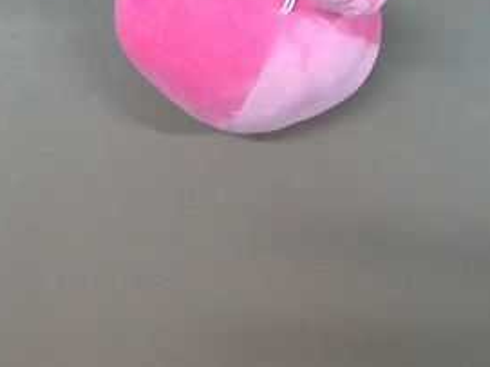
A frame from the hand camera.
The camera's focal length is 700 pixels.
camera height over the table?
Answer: Around 22.7 inches.
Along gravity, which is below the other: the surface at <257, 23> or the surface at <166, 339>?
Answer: The surface at <166, 339>.
